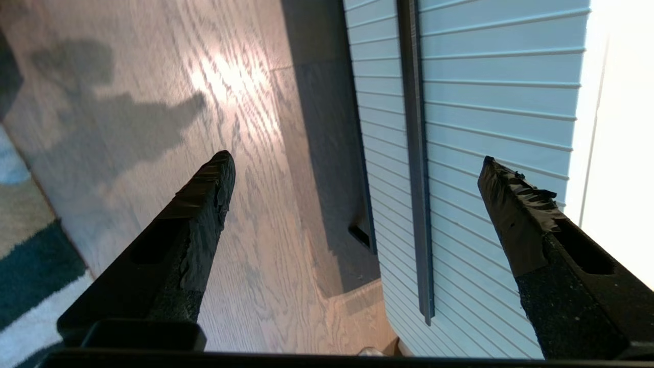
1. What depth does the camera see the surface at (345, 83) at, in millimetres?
Roughly 589 mm.
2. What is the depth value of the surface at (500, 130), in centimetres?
About 26.7 cm.
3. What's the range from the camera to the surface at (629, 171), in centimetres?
Around 25.4 cm.
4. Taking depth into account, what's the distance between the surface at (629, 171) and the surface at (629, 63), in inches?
Close to 3.6 in.
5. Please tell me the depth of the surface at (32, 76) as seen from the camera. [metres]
0.414 m, roughly.
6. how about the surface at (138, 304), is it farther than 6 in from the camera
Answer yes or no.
No
